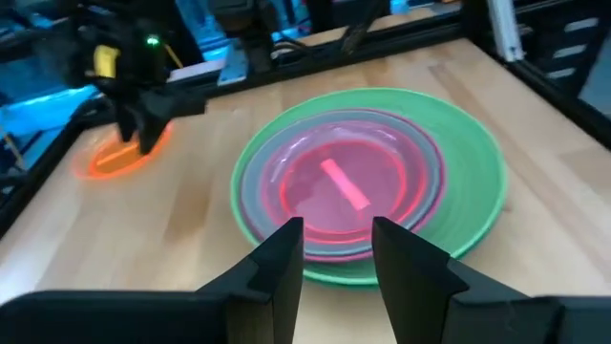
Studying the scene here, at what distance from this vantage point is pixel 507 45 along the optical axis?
0.441 metres

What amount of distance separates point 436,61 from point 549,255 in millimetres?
347

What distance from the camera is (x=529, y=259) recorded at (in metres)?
0.245

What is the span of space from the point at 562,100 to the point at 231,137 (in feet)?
1.392

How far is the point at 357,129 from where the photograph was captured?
0.335m

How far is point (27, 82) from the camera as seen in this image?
302.7 centimetres

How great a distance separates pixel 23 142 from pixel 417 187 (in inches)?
132.05

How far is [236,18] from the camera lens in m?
0.468

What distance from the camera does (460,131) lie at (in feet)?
1.045

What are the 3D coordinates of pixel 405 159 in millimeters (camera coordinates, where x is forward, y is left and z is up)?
(301, -94, 16)

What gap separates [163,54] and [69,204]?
0.266 meters

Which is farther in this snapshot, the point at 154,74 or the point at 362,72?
the point at 362,72

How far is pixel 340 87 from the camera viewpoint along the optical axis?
492 millimetres

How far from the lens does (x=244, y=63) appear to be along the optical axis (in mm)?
574

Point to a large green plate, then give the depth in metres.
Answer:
(474, 172), 0.287 metres

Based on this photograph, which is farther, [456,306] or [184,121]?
[184,121]

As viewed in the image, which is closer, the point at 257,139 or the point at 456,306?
the point at 456,306

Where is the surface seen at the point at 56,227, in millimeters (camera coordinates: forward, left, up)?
(394, 324, -68)
